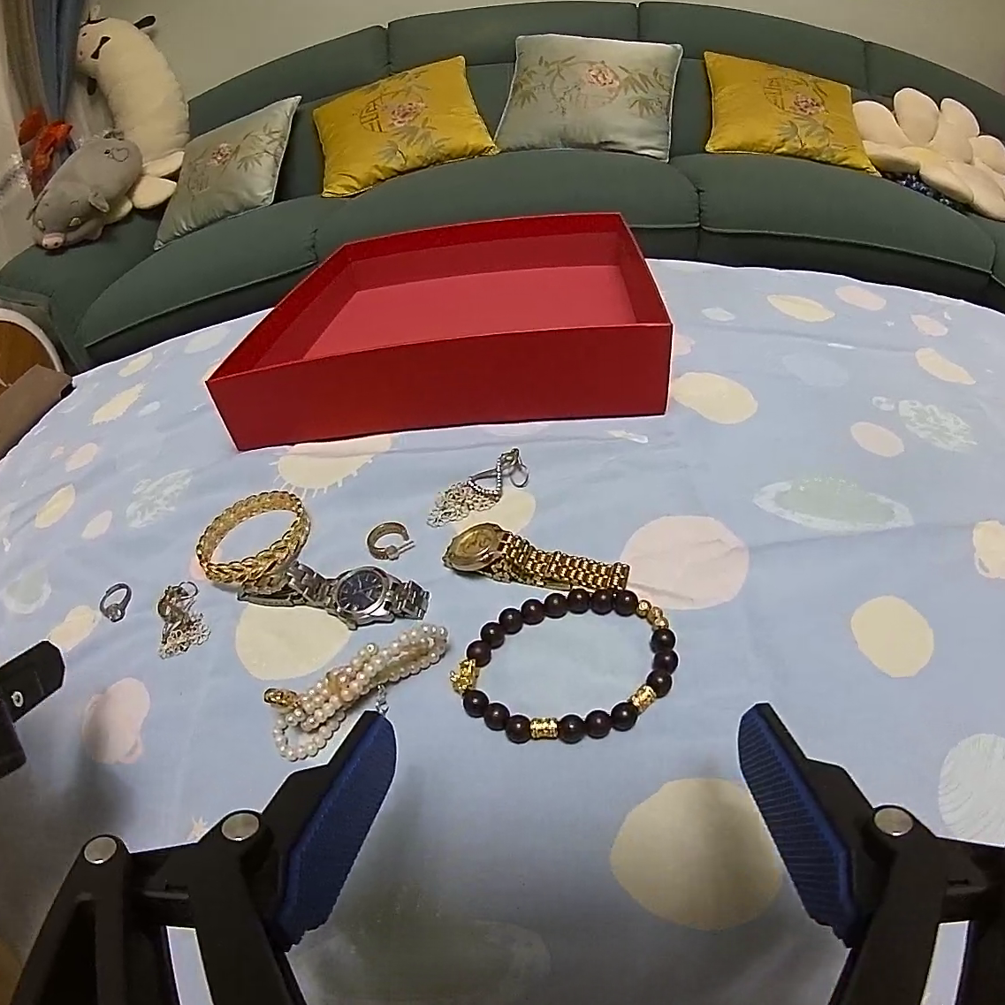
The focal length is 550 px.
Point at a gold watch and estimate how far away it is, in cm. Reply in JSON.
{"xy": [484, 548], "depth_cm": 19.7}
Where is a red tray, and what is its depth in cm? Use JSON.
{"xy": [313, 373], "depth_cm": 23.4}
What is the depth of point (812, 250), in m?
0.793
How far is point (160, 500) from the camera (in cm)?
24.9
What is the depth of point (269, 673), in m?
0.175
